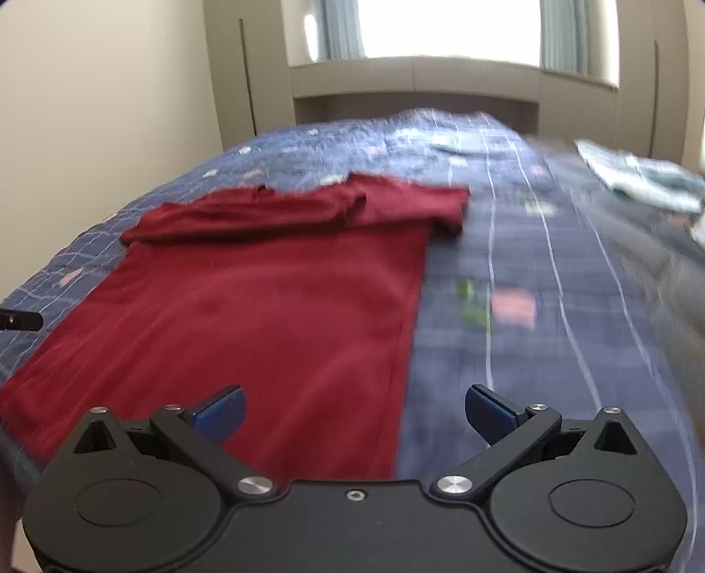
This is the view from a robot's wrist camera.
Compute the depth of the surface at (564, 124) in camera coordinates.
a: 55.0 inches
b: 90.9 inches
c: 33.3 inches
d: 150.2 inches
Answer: a
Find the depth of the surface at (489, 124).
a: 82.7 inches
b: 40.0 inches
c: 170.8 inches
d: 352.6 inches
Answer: b
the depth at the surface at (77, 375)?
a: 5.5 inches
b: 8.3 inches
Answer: b
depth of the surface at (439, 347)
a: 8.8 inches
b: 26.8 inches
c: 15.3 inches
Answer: a
